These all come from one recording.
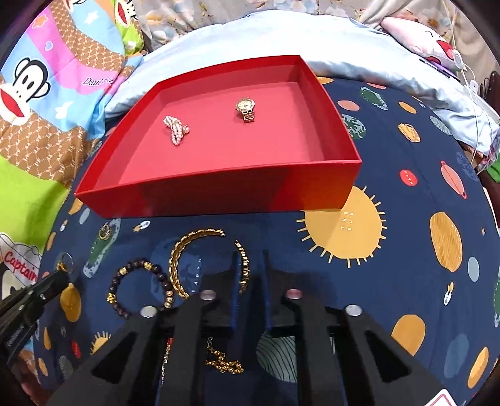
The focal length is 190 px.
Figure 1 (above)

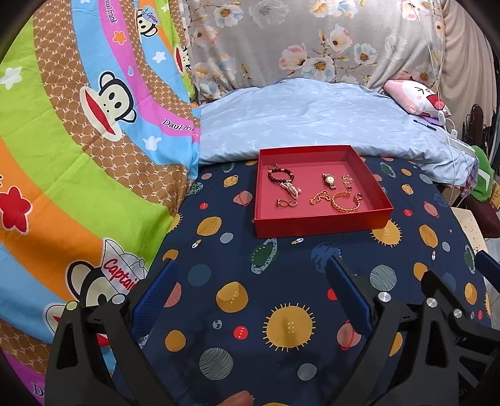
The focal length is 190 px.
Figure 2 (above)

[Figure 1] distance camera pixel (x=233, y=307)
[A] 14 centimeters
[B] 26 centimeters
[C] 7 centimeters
C
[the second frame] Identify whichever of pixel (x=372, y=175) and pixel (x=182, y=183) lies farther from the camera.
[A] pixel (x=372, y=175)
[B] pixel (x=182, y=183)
B
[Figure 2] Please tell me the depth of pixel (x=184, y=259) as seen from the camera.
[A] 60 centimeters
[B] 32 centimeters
B
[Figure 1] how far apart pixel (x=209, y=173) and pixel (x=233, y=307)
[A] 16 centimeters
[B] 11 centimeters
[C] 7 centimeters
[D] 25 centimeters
C
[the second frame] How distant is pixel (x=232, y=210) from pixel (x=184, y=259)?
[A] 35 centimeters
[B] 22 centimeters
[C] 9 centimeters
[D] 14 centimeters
D
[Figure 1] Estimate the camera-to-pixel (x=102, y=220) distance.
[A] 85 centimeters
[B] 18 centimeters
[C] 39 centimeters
B
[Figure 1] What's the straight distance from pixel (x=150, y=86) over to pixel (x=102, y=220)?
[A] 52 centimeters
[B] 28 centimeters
B
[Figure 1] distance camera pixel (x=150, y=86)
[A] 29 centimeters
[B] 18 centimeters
A
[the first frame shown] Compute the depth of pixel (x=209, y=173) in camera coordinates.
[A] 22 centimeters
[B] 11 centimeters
B
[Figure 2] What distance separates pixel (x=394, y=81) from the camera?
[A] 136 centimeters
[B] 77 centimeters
B
